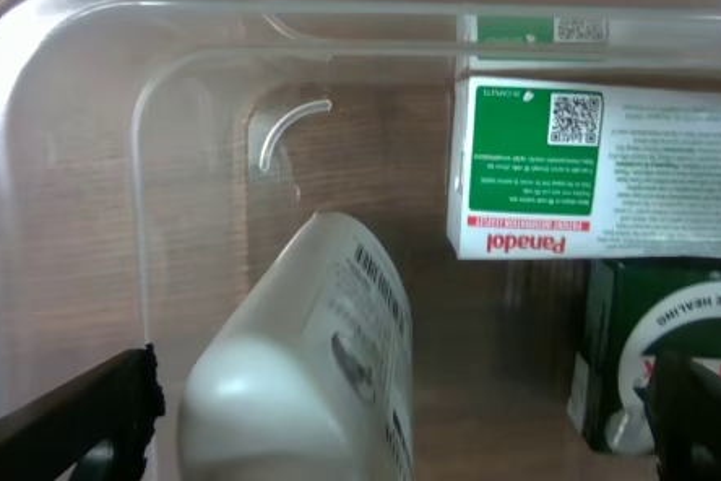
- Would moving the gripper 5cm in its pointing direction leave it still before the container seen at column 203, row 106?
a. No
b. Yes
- b.
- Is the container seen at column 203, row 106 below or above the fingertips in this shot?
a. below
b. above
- b.
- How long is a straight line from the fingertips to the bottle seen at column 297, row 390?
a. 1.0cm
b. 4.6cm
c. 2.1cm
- c.
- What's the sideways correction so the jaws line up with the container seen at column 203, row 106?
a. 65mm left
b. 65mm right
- a.
